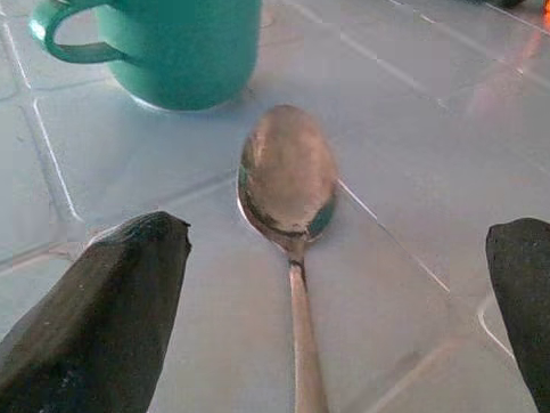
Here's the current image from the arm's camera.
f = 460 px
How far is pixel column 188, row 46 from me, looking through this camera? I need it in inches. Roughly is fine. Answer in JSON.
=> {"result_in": 8}
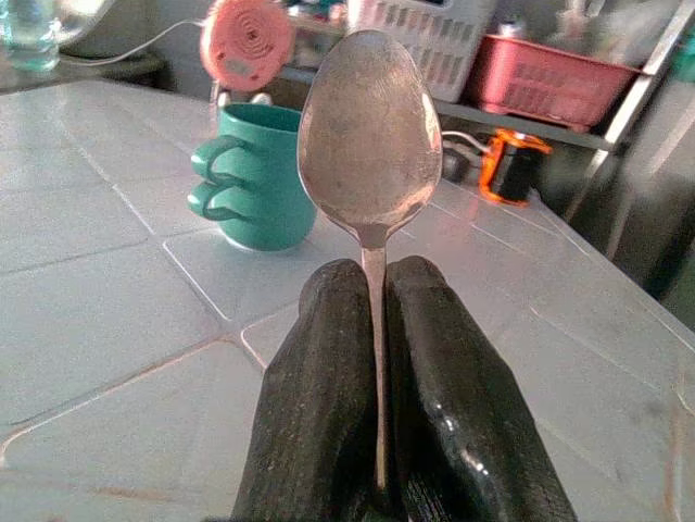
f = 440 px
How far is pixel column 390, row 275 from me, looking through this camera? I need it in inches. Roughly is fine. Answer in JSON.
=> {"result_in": 4}
